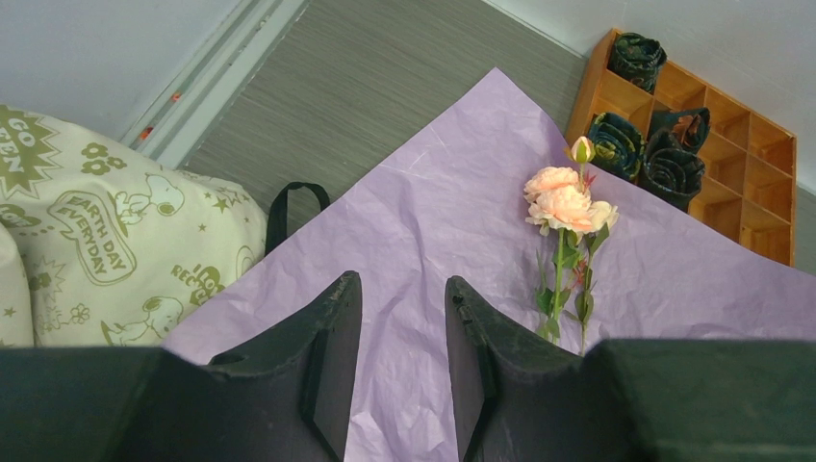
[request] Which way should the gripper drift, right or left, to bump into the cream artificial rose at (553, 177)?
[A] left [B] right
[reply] [B]
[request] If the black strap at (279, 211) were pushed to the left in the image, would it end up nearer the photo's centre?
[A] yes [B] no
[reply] [B]
